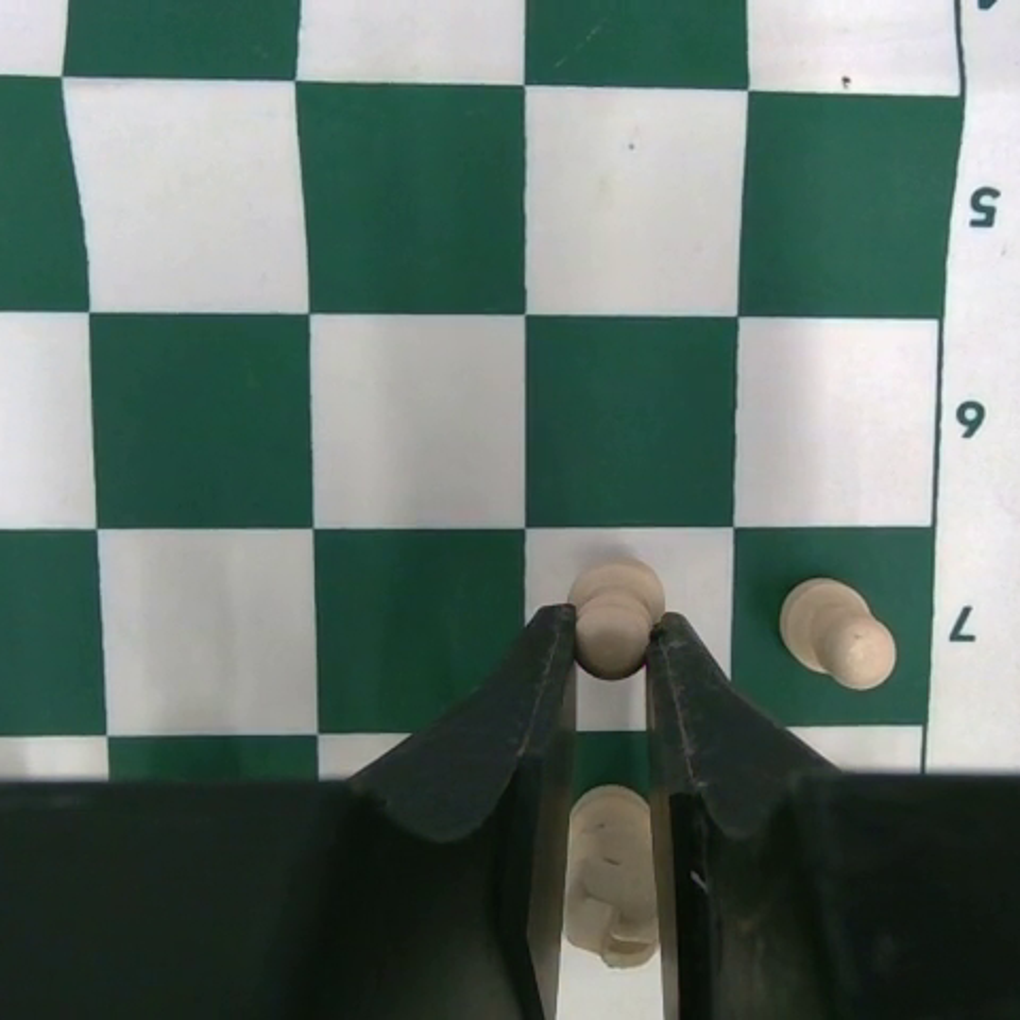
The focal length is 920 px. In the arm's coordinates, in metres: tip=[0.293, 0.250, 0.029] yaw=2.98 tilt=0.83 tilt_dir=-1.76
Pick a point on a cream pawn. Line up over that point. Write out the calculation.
Cream pawn: at (613, 606)
Where the gripper would land: (607, 632)
Offset right in the image ≈ 0.001 m
Offset up in the image ≈ 0.006 m
Image right, in the arm's axes = (cos(yaw), sin(yaw)) = (cos(2.98), sin(2.98)) = (-0.987, 0.161)
Image up, in the arm's axes = (-sin(yaw), cos(yaw)) = (-0.161, -0.987)
Move = offset right * image right + offset up * image up = 0.001 * (-0.987, 0.161) + 0.006 * (-0.161, -0.987) = (-0.002, -0.006) m
Target = tip + move = (0.293, 0.250) + (-0.002, -0.006) = (0.291, 0.244) m
Length of the move = sqrt((-0.002)^2 + (-0.006)^2) = 0.006 m
Lined up already (within 0.02 m)? 0.006 < 0.02, so yes
